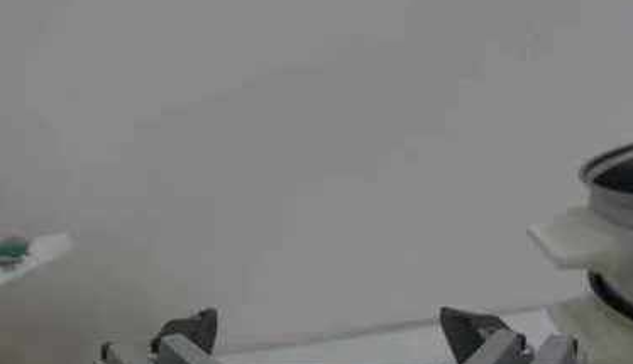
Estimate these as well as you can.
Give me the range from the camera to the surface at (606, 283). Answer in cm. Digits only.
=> 34.2
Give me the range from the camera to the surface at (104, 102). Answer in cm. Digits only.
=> 70.5
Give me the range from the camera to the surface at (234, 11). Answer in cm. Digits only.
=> 67.5
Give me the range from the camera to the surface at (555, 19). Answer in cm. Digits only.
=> 64.4
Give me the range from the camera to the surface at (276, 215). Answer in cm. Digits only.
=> 70.8
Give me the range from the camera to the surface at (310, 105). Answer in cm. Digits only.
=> 68.4
